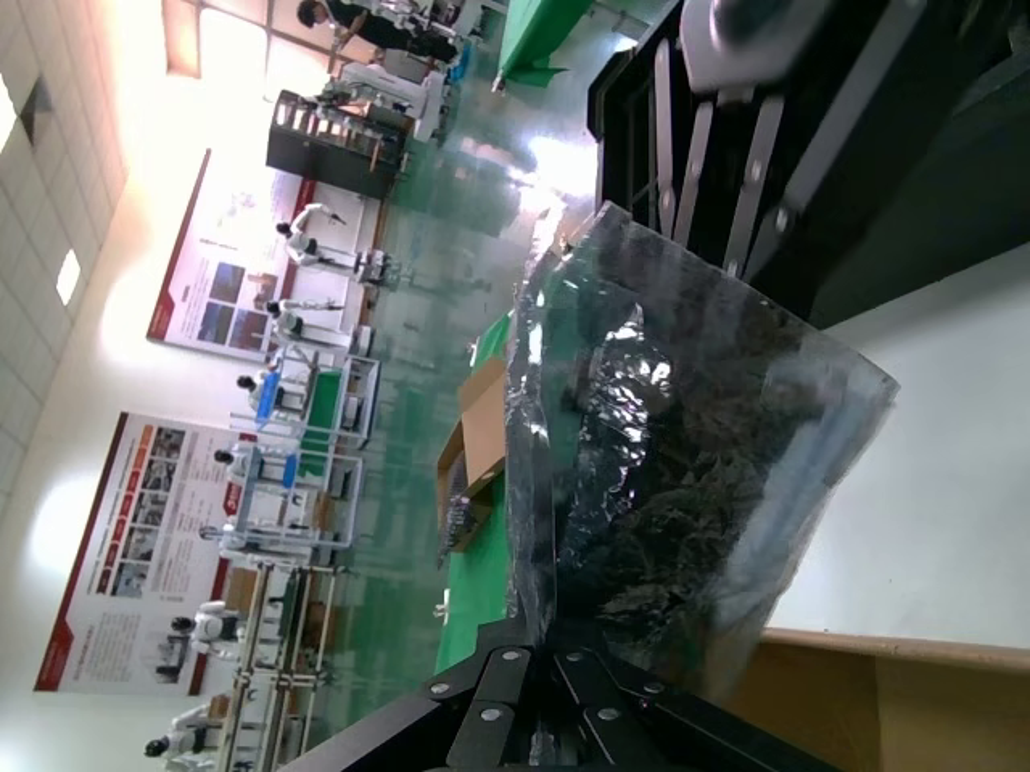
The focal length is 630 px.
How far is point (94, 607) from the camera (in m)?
6.295
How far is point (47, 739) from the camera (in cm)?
594.3
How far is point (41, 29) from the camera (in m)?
4.982
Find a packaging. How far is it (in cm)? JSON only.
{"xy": [473, 446], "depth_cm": 123.2}
